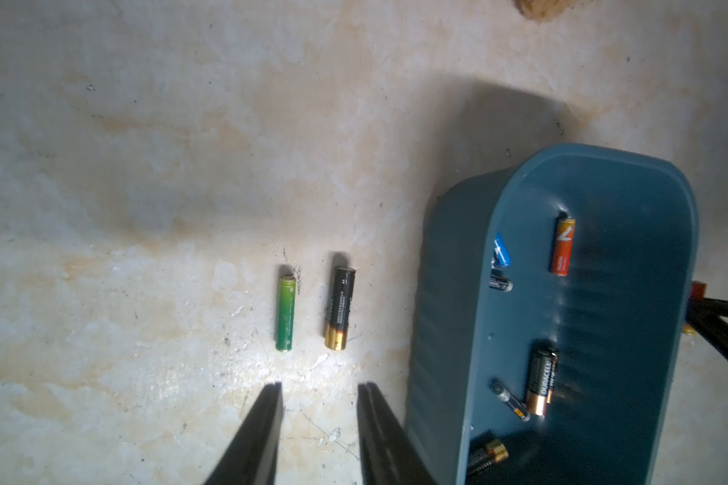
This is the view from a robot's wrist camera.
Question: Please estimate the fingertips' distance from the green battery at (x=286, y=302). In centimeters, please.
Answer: 7.5 cm.

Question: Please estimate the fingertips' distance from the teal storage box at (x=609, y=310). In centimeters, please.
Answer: 24.3 cm.

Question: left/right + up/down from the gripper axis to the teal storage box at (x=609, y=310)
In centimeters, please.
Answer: Right by 21.6 cm / down by 5.0 cm.

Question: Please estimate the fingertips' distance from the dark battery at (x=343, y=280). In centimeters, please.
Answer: 7.9 cm.

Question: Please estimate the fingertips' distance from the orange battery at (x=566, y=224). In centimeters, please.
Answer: 23.2 cm.

